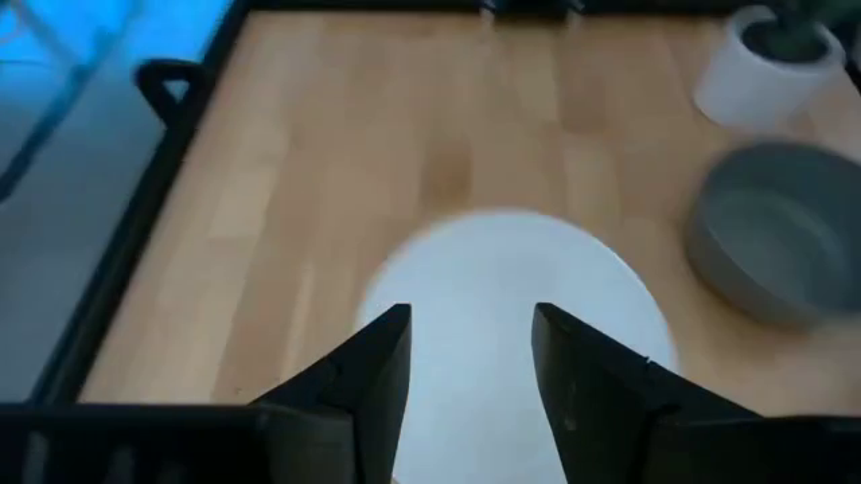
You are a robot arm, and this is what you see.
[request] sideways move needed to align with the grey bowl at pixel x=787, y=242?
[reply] Right: 293 mm
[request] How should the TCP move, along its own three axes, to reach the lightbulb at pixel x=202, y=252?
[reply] No lightbulb in view
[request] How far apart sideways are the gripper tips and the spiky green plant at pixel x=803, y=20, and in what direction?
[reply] Right: 296 mm
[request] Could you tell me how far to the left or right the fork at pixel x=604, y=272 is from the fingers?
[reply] Can't see any fork
